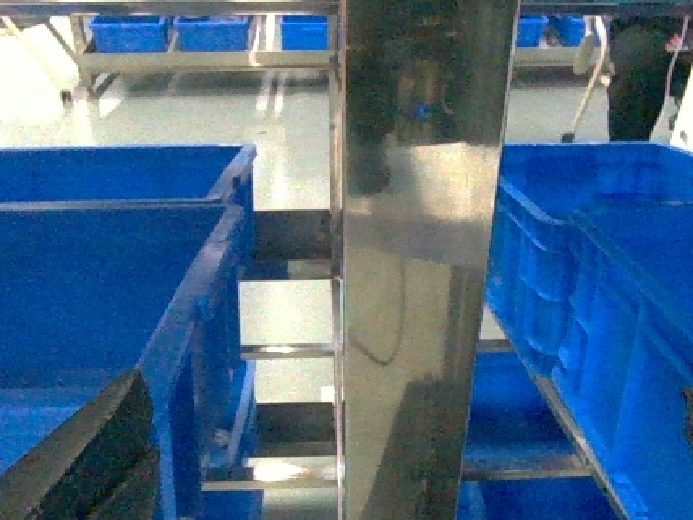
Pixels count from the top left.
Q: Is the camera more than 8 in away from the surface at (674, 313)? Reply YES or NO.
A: YES
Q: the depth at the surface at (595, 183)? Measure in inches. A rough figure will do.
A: around 40 in
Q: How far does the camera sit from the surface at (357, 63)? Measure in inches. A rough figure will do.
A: around 5 in
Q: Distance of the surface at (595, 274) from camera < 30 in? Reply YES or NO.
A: YES
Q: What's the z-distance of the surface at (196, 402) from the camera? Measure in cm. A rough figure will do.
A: around 42 cm
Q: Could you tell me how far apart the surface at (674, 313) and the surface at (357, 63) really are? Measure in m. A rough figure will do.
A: around 0.32 m
